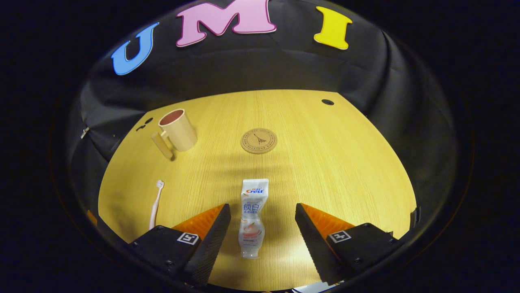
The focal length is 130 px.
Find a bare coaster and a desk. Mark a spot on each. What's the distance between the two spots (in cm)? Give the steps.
Bare coaster: pixel (258, 140), depth ≈ 34.9 cm
Desk: pixel (325, 162), depth ≈ 28.4 cm
Offset across the image ≈ 17.1 cm
Depth offset = 34.9 - 28.4 = 6.5 cm
Total distance = sqrt(offset across the image^2 + depth offset^2) = sqrt(17.1^2 + 6.5^2) = 18.3 cm
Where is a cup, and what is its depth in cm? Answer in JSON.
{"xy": [177, 130], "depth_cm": 27.2}
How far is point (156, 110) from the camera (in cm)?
54.4
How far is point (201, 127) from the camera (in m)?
0.403
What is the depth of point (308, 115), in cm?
42.1
